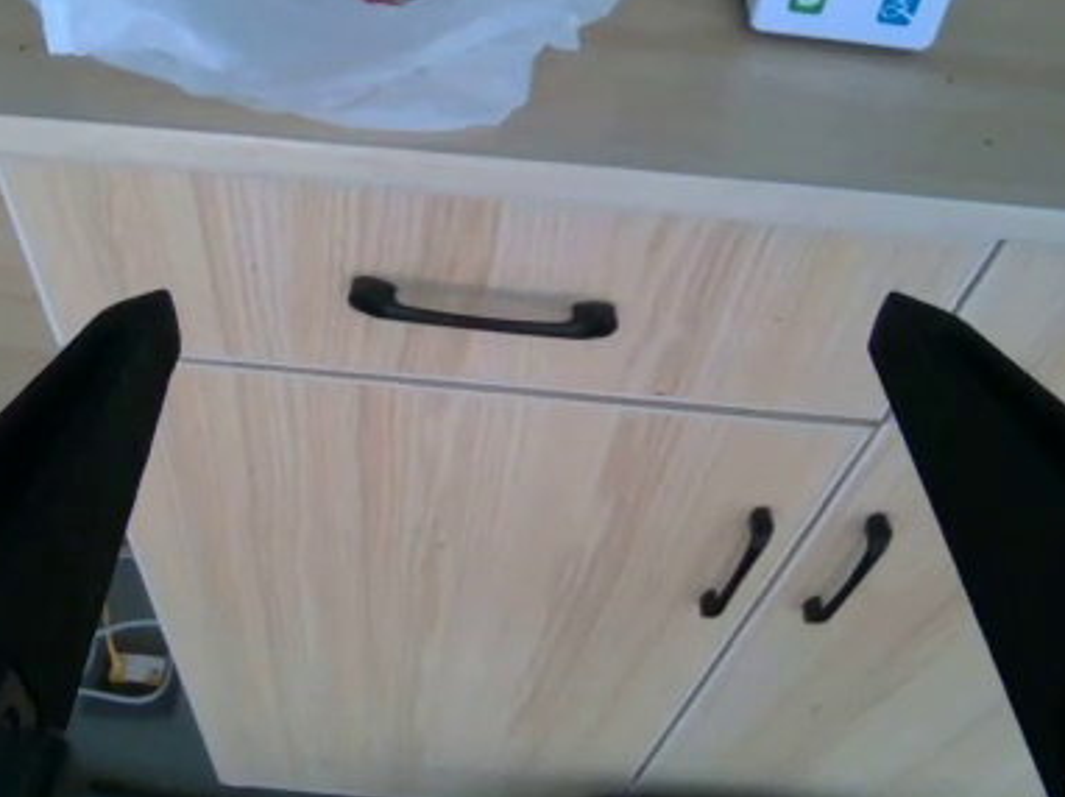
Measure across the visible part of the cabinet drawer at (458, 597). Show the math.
True span ≈ 43.8 cm
Edges: (144, 567), (733, 625)
Span in pixels = √((733 - 144)² + (625 - 567)²) = 592 px
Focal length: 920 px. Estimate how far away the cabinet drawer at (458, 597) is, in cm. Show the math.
Distance from the camera = focal length · true span / span in pixels = 920 · 43.8 / 592 = 68.1 cm
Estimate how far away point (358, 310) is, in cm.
46.4
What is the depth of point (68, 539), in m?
0.093
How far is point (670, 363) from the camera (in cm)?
47.9
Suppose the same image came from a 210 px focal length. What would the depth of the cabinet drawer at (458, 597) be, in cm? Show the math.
Distance from the camera = focal length · true span / span in pixels = 210 · 43.8 / 592 = 15.5 cm
